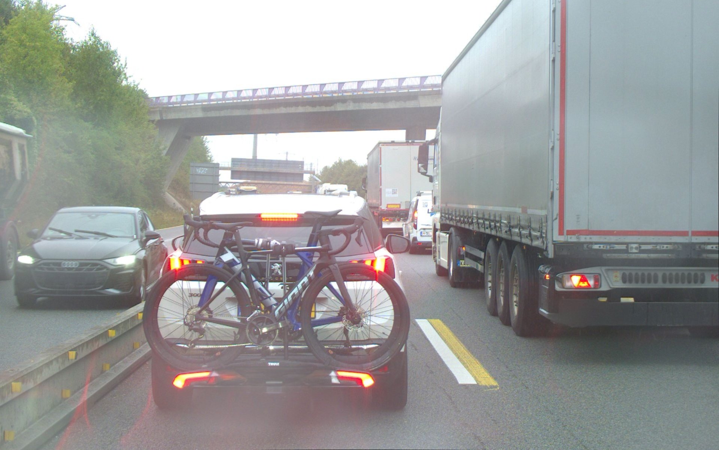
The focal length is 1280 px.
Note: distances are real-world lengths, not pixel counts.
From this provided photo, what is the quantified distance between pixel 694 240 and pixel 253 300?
5.10 metres

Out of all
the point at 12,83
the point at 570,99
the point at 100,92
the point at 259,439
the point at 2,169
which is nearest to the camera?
the point at 259,439

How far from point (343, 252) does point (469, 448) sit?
56.5 inches

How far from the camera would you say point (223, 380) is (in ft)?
25.6

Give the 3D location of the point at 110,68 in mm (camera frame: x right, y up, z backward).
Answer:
(-14609, 8937, -76002)

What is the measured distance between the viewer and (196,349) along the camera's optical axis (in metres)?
7.80

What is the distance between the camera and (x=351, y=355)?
7.87 meters

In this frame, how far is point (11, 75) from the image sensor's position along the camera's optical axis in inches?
2045

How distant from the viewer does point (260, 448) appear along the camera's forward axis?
7.78 metres

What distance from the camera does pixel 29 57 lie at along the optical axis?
61366mm

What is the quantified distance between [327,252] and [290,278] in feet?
0.93

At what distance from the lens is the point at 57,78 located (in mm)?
64316

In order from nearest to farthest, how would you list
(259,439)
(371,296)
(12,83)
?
(259,439) < (371,296) < (12,83)

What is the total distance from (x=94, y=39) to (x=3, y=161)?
5447cm

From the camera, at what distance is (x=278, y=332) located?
25.9 ft

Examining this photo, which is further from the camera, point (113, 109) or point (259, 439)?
point (113, 109)

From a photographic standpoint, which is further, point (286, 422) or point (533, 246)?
point (533, 246)

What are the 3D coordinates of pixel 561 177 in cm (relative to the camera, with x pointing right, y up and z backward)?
(184, 39, -1156)

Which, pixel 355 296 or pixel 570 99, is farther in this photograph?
pixel 570 99

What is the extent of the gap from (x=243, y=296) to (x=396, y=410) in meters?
1.17

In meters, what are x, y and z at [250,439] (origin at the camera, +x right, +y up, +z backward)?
(-0.65, -1.32, -7.77)

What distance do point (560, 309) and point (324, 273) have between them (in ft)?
14.0

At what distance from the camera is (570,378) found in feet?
37.5
